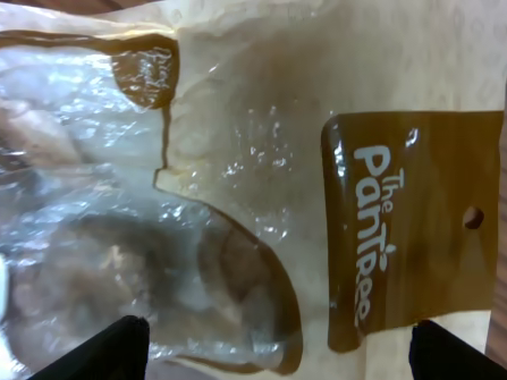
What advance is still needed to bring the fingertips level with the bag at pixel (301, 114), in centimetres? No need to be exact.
3 cm.
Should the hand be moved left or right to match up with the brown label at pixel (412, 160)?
right
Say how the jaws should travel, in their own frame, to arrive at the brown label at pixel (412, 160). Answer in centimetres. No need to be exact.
Right: 4 cm / up: 4 cm / forward: 3 cm.
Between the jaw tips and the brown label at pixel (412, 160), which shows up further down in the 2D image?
The jaw tips.
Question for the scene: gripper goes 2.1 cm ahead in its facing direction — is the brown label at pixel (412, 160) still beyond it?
Yes
